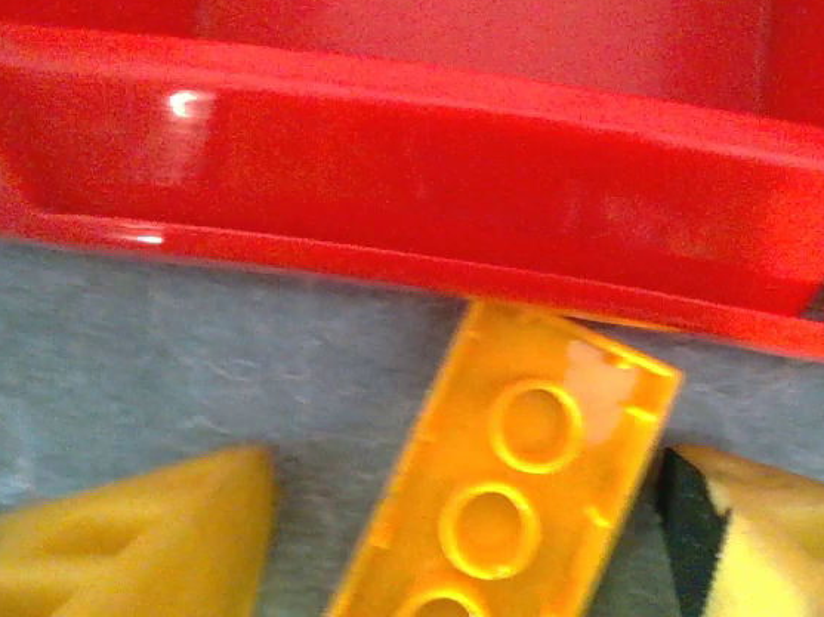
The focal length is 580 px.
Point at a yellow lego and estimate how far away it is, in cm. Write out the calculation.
Pixel: (509, 491)
Edges: (407, 448), (613, 544)
Size in the image = √((613 - 407)² + (544 - 448)²) = 227 px
Physical size ≈ 3.1 cm
Distance = focal length × physical size / size in the image = 580 × 3.1 / 227 = 7.9 cm
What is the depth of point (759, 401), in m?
0.10
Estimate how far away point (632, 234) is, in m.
0.06
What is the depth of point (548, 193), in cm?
5.9
